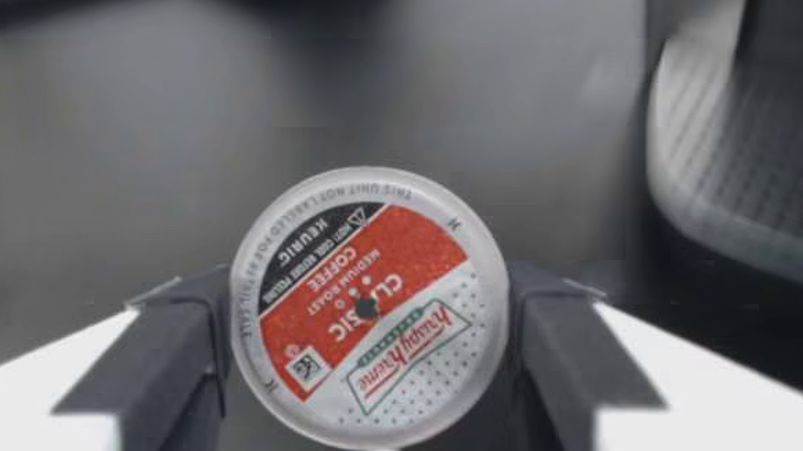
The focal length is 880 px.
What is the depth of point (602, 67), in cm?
49.2
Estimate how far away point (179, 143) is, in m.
0.523
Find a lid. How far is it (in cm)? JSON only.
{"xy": [370, 275], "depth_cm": 12.2}
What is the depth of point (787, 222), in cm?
37.5
